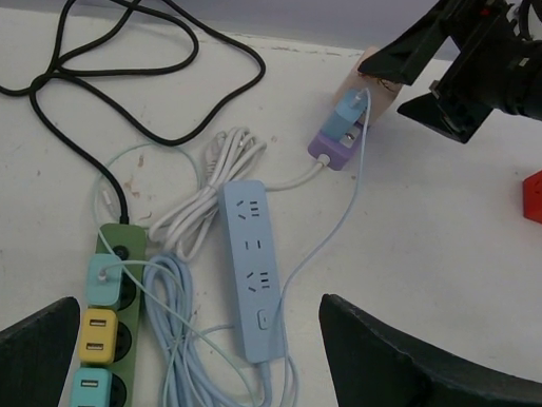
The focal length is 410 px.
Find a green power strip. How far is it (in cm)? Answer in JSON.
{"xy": [126, 239], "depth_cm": 39.2}
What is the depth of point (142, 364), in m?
0.384
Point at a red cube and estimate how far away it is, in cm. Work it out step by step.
Location: (538, 187)
Edges: (538, 172), (538, 221)
Size in pixels = 221 − 172 = 49 px
Real size ≈ 6.5 cm
Depth = focal length × real size / size in pixels = 410 × 6.5 / 49 = 54.4 cm
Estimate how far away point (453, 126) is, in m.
0.400
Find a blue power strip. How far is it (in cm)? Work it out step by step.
Location: (243, 198)
Edges: (241, 180), (263, 361)
Size in pixels = √((263 − 241)² + (361 − 180)²) = 182 px
Real size ≈ 17.5 cm
Depth = focal length × real size / size in pixels = 410 × 17.5 / 182 = 39.4 cm
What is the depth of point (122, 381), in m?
0.350
